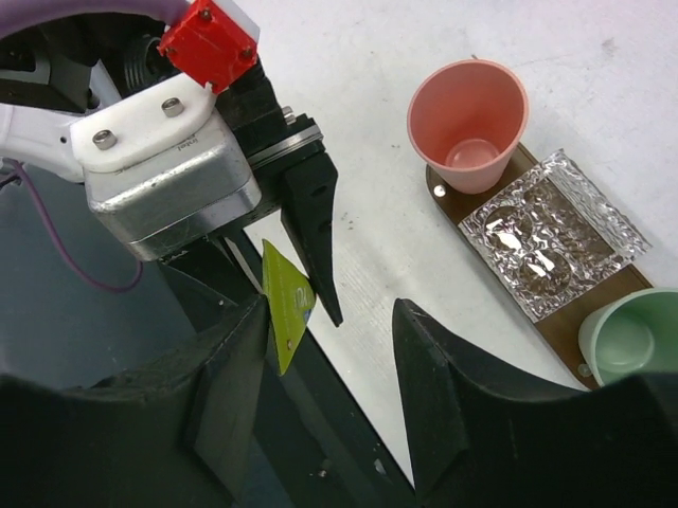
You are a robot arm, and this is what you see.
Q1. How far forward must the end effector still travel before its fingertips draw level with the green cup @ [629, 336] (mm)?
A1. 99 mm.

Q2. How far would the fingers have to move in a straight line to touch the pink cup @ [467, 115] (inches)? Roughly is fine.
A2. 12 in.

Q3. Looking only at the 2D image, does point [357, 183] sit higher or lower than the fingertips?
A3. Higher.

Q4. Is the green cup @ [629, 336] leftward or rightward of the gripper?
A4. Right.

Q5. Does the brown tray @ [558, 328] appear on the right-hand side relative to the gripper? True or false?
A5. True.

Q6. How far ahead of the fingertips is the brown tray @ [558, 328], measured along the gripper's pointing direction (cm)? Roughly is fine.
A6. 11 cm.

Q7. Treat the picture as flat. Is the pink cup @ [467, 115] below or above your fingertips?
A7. Above.

